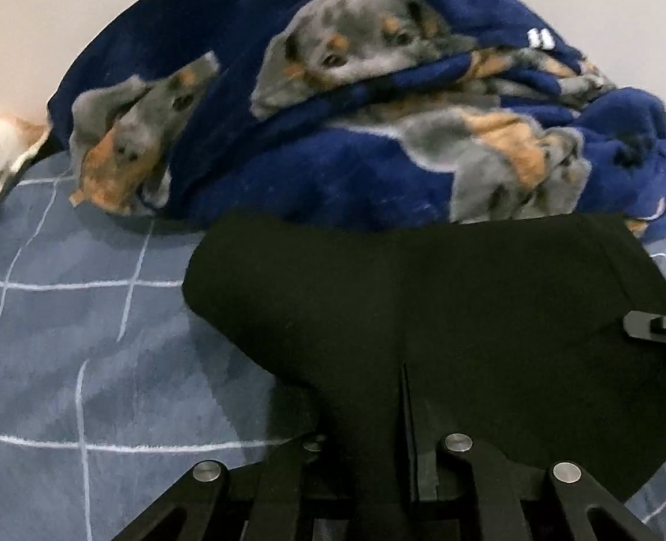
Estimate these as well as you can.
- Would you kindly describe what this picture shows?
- A gripper is at a piece of black fabric lying on a blue-grey cover with white lines, with a bunched blue animal-print blanket behind it.
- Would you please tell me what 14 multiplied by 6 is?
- 84
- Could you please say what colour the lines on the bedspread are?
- White
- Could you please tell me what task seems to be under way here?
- Handling a black cloth item
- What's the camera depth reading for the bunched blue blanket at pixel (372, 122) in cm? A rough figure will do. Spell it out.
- twenty-one centimetres
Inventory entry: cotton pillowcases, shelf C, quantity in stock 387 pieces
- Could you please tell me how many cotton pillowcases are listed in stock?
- 387 pieces
